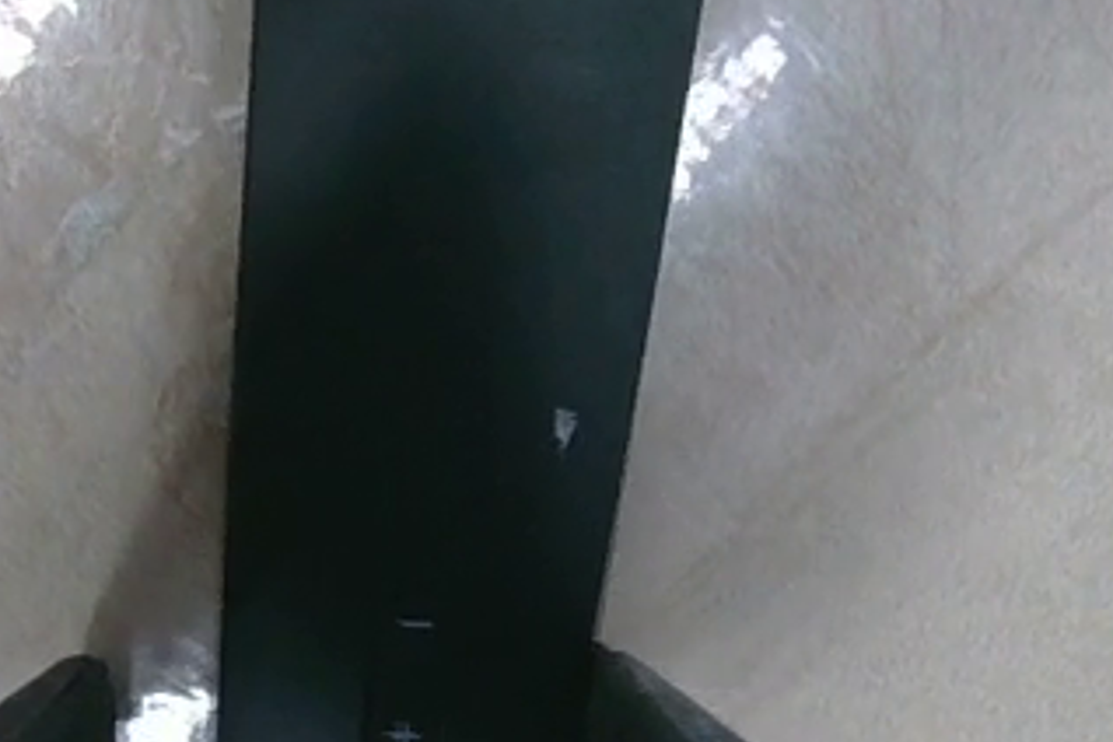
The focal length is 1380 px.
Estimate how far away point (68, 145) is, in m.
0.132
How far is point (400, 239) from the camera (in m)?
0.125
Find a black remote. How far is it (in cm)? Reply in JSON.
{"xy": [470, 75], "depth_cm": 12.0}
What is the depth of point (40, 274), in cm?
13.6
